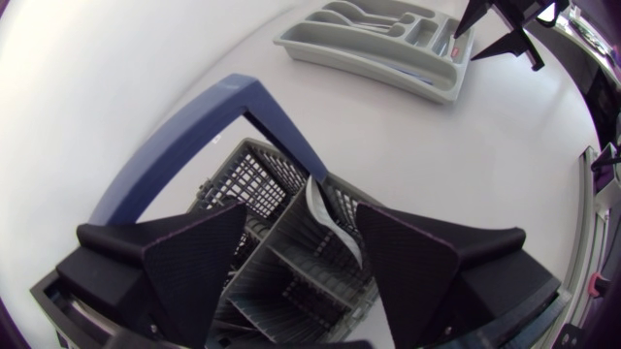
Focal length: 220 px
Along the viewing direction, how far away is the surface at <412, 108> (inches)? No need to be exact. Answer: 11 in
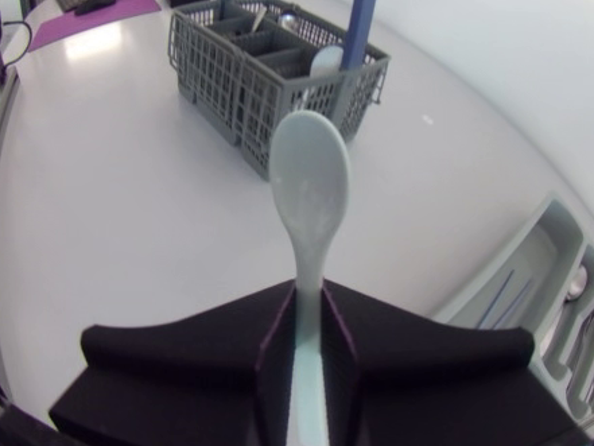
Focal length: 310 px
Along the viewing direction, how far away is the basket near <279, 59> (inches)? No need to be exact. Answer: 10 in
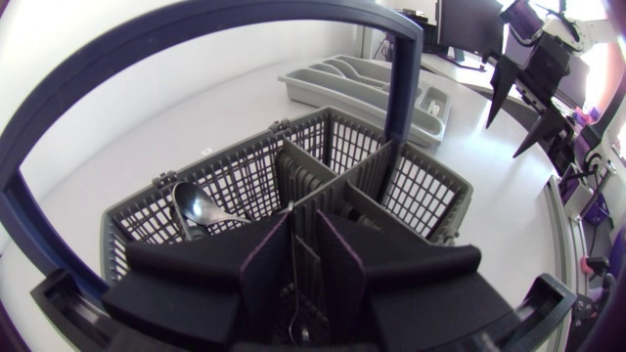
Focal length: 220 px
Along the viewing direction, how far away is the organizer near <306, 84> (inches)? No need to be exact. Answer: 17 in
